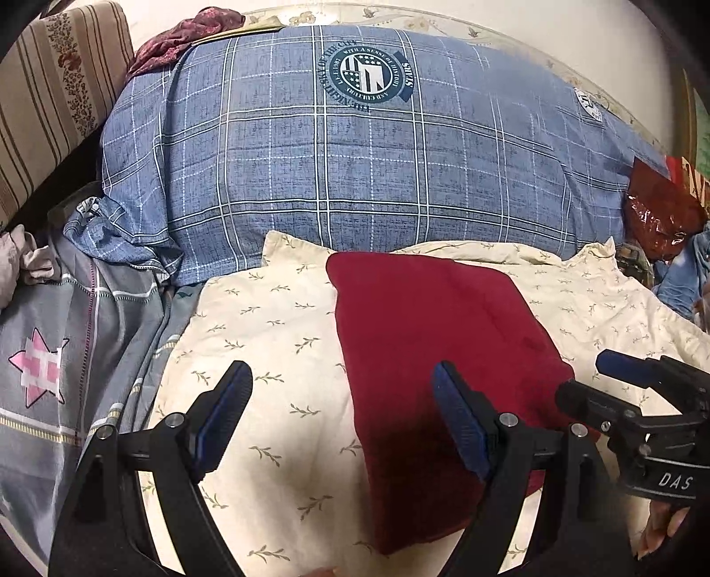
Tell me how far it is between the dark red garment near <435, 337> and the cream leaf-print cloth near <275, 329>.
161 mm.
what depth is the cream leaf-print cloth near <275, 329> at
274 mm.
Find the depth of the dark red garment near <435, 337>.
190 mm.
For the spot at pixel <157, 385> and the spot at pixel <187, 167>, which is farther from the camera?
The spot at pixel <187, 167>.
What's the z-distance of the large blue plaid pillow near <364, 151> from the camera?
373 mm.
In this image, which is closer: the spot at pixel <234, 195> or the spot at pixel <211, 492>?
The spot at pixel <211, 492>.
